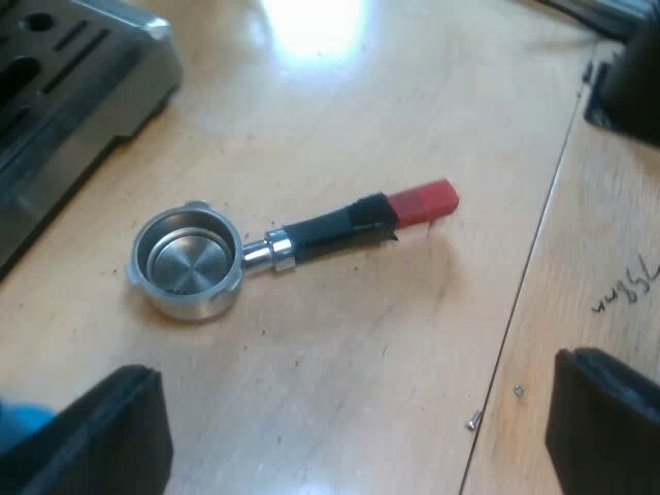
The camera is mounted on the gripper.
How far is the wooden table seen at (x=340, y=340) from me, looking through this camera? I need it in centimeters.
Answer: 37.3 cm
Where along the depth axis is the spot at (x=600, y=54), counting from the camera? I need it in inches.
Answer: 21.6 in
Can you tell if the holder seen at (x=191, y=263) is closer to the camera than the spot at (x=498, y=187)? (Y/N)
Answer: Y
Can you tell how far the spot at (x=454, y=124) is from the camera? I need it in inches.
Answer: 19.0 in
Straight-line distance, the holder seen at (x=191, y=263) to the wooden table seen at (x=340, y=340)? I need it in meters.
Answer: 0.099 m
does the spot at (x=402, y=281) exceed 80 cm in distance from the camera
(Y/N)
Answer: N
